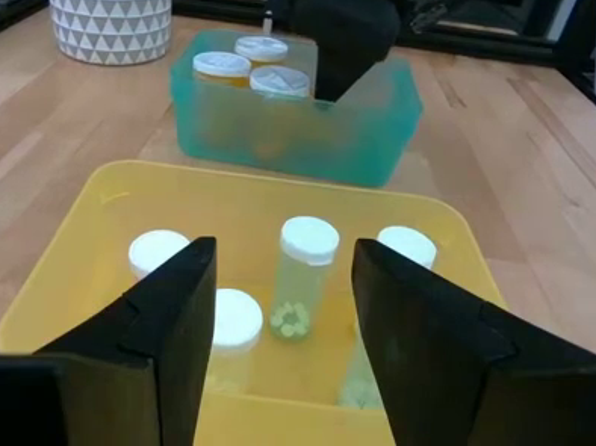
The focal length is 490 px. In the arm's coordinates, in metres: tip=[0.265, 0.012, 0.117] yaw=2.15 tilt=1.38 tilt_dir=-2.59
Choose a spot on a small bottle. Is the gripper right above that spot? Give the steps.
Small bottle: at (309, 236)
Spot straight below the gripper: below the picture
Error right in the picture ~ 0.029 m
Error up in the picture ~ 0.096 m
Picture right, in the arm's axes = (cos(yaw), sin(yaw)) = (cos(2.15), sin(2.15)) = (-0.547, 0.837)
Picture up, in the arm's axes = (-sin(yaw), cos(yaw)) = (-0.837, -0.547)
Move = error right * picture right + error up * picture up = 0.029 * (-0.547, 0.837) + 0.096 * (-0.837, -0.547) = (-0.096, -0.028) m
Goal = tip + move = (0.265, 0.012) + (-0.096, -0.028) = (0.169, -0.016) m
Length of the move = sqrt((-0.096)**2 + (-0.028)**2) = 0.100 m
Lined up (within 0.02 m)? 0.100 >= 0.02, so no
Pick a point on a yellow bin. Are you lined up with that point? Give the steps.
Yellow bin: at (141, 197)
Spot straight below the gripper: below the picture
Error right in the picture ~ -0.054 m
Error up in the picture ~ 0.136 m
Picture right, in the arm's axes = (cos(yaw), sin(yaw)) = (cos(2.15), sin(2.15)) = (-0.547, 0.837)
Picture up, in the arm's axes = (-sin(yaw), cos(yaw)) = (-0.837, -0.547)
Move = error right * picture right + error up * picture up = -0.054 * (-0.547, 0.837) + 0.136 * (-0.837, -0.547) = (-0.084, -0.120) m
Goal = tip + move = (0.265, 0.012) + (-0.084, -0.120) = (0.181, -0.108) m
Length of the move = sqrt((-0.084)**2 + (-0.120)**2) = 0.146 m
Lined up (within 0.02 m)? 0.146 >= 0.02, so no
